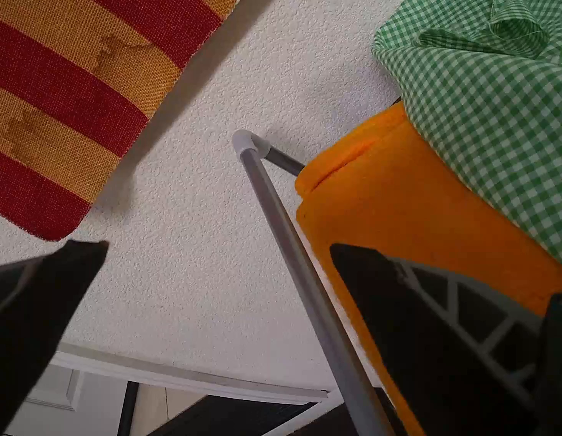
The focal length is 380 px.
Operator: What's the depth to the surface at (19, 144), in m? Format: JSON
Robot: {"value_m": 0.257}
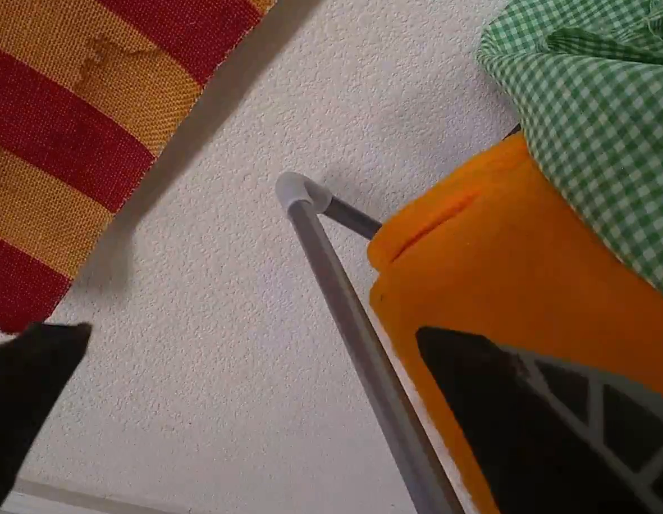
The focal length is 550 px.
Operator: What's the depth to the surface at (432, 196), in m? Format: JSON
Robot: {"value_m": 0.252}
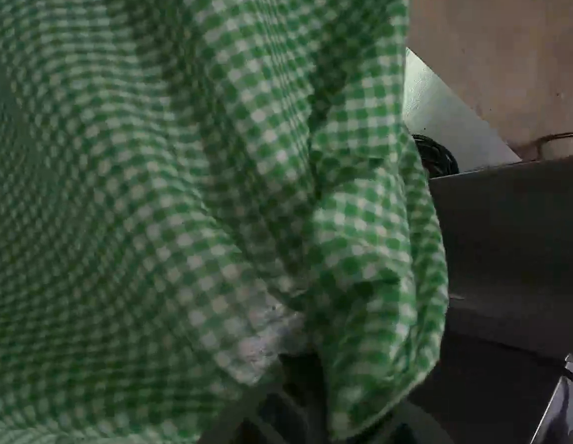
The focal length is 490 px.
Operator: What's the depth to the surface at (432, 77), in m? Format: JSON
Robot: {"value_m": 0.618}
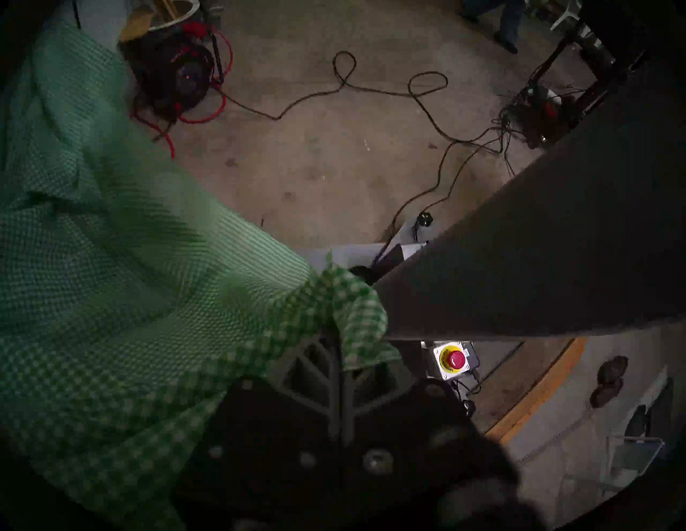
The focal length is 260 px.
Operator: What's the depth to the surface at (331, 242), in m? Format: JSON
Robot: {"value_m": 1.041}
